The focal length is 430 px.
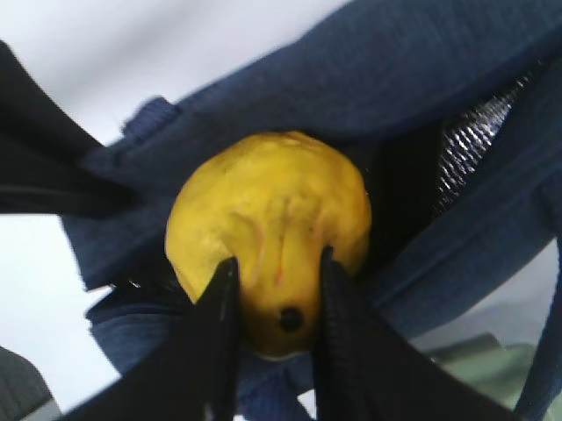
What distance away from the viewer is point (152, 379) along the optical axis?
0.217 feet

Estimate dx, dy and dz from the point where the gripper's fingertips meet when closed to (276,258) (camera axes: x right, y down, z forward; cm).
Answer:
(0.0, -1.0, -1.7)

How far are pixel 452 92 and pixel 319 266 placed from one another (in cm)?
6.9

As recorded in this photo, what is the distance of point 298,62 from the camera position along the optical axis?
12.7cm

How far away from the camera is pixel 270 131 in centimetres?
13.5

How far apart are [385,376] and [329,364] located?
0.86 inches

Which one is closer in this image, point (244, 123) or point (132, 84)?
point (244, 123)

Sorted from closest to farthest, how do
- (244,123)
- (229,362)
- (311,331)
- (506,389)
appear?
1. (229,362)
2. (311,331)
3. (244,123)
4. (506,389)

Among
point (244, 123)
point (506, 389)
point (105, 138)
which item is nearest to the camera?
point (244, 123)

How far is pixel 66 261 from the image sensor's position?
0.356m

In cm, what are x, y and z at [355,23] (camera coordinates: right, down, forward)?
(2.1, -5.0, 12.5)

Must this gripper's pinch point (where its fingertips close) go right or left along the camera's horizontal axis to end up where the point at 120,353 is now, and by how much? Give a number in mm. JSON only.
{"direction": "left", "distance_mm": 58}

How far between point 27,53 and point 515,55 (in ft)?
1.350

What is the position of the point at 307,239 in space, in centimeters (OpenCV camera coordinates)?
(0.6, 1.1, 10.8)

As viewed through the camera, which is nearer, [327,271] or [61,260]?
[327,271]

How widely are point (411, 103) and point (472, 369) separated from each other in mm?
155

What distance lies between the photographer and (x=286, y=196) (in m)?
0.113

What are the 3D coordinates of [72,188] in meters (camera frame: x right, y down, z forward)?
(-0.067, -0.002, 0.139)

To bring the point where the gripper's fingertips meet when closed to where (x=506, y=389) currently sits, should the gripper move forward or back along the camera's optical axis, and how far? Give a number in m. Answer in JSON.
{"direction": "forward", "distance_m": 0.091}

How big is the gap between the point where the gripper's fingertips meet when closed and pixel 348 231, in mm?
24

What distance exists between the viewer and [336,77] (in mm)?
129

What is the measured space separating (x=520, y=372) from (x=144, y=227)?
192mm

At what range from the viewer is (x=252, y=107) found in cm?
13.1

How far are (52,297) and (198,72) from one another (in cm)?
21.7

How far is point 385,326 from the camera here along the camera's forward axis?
83 millimetres

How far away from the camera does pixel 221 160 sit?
130mm
